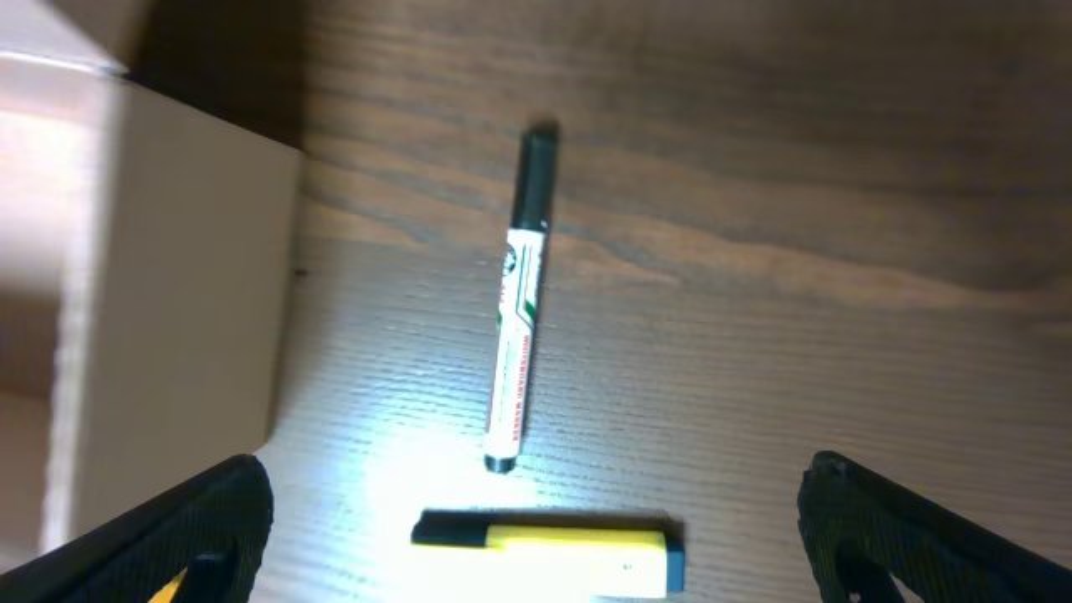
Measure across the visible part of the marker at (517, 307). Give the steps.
True size ≈ 14.5 cm
Edge pixels: (497, 473), (540, 125)
Size in pixels = √((540 − 497)² + (473 − 125)²) = 351 px
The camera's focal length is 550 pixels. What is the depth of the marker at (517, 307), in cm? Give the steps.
Distance from the camera = focal length × true size ÷ size in pixels = 550 × 14.5 ÷ 351 = 22.7 cm
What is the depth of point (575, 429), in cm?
23.4
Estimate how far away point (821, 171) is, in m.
0.216
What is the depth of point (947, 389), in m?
0.219
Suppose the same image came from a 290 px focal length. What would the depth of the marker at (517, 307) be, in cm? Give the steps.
Distance from the camera = focal length × true size ÷ size in pixels = 290 × 14.5 ÷ 351 = 12.0 cm
